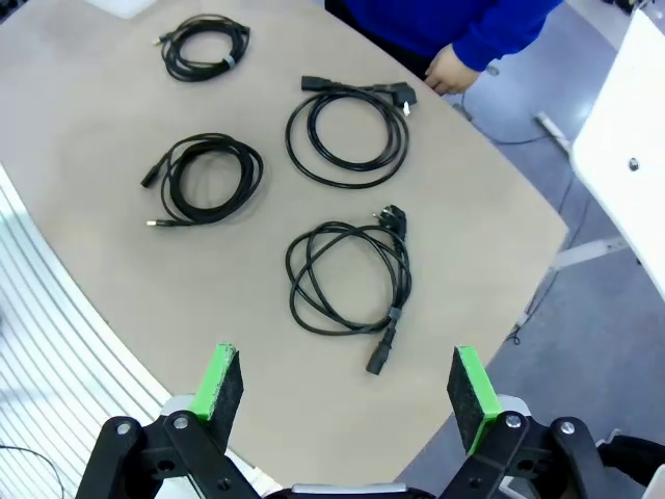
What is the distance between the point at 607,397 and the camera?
1474mm

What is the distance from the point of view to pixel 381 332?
48.2cm

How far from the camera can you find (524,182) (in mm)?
568

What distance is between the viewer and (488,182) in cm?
55.6

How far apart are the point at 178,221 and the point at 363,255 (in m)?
0.25

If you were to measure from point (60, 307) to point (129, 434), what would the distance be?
2.126 feet

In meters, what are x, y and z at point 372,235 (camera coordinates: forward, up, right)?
(0.509, 0.028, 0.052)

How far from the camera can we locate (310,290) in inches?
18.94

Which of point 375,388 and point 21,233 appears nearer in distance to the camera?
point 375,388

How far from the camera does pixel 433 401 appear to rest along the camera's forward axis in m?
0.48

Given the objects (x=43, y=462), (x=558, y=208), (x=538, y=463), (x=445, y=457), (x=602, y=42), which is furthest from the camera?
(x=602, y=42)

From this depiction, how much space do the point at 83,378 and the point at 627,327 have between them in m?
2.27

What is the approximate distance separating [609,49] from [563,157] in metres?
1.50

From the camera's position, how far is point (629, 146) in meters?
0.66

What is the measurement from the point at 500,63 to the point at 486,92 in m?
0.28

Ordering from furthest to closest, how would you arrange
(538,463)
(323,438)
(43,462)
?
1. (43,462)
2. (323,438)
3. (538,463)

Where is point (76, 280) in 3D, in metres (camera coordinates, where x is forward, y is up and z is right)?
(0.433, -0.033, -0.354)

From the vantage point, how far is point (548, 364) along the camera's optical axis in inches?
57.32

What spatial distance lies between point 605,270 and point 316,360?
1.83 m

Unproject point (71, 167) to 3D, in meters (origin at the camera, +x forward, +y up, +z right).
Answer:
(0.460, 0.133, -0.397)

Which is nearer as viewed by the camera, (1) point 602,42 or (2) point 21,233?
(2) point 21,233

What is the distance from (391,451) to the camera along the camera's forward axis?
454mm

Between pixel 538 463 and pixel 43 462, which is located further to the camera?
pixel 43 462
